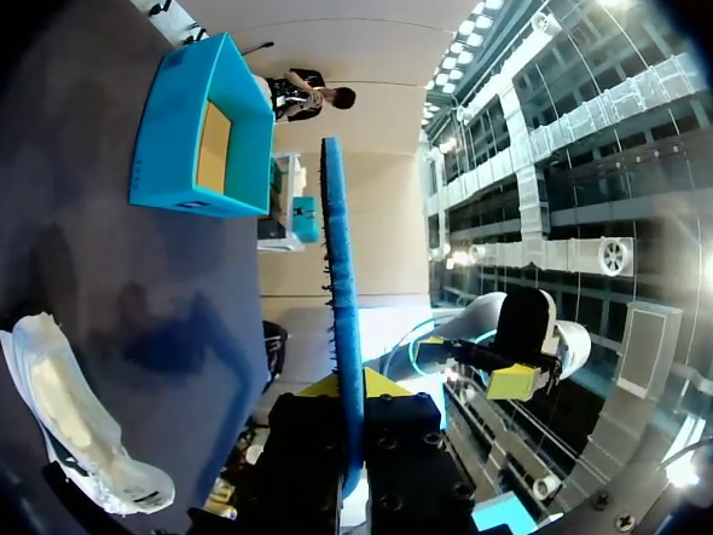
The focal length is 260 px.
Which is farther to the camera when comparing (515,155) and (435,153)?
(435,153)

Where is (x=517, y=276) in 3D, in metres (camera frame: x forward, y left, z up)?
(4.312, -3.170, -0.167)

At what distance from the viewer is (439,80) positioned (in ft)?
14.51

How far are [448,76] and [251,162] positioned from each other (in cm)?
588.9

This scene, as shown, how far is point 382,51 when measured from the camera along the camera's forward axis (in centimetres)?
146.0

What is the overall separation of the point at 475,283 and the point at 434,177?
2.99 metres

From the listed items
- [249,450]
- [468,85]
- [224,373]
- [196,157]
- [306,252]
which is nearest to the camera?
[196,157]

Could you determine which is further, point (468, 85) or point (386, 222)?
point (468, 85)

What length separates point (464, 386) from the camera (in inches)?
212.09

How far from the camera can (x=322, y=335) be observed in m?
2.24

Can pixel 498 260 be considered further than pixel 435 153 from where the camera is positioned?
No

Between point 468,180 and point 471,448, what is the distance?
6.21m

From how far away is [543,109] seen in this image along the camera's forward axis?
9.207 ft

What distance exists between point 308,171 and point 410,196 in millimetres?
1073

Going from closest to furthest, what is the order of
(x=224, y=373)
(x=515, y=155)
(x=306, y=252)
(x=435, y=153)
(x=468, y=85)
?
(x=224, y=373)
(x=306, y=252)
(x=515, y=155)
(x=468, y=85)
(x=435, y=153)

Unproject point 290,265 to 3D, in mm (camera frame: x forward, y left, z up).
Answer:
(2356, 620, 18)

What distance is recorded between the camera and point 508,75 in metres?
3.10

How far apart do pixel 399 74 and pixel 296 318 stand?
2.40 m

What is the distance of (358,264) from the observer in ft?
7.88

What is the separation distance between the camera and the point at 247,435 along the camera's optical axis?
1843mm

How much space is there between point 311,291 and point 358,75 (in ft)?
6.67

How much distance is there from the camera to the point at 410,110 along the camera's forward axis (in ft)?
7.07

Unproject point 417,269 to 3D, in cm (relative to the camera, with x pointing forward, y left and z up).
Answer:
(243.3, -59.1, -1.7)
